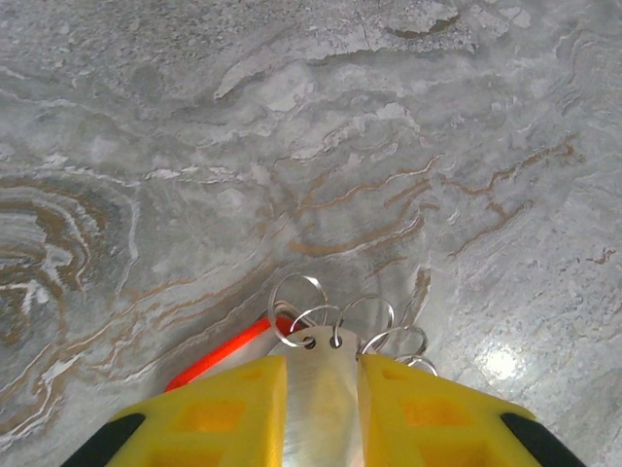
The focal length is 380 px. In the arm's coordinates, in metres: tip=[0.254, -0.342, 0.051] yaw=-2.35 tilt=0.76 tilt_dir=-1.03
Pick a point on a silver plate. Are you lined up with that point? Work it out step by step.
Silver plate: at (323, 428)
Spot straight below the gripper: (301, 371)
Error right in the image ≈ 0.008 m
Error up in the image ≈ -0.016 m
Image right, in the arm's axes = (cos(yaw), sin(yaw)) = (cos(-2.35), sin(-2.35)) = (-0.703, -0.711)
Image up, in the arm's axes = (-sin(yaw), cos(yaw)) = (0.711, -0.703)
Move = error right × image right + error up × image up = 0.008 × (-0.703, -0.711) + (-0.016) × (0.711, -0.703) = (-0.017, 0.006) m
Target = tip + move = (0.254, -0.342) + (-0.017, 0.006) = (0.237, -0.336) m
Length of the move = √((-0.017)² + 0.006²) = 0.018 m
Lined up (within 0.02 m)? 0.018 < 0.02, so yes
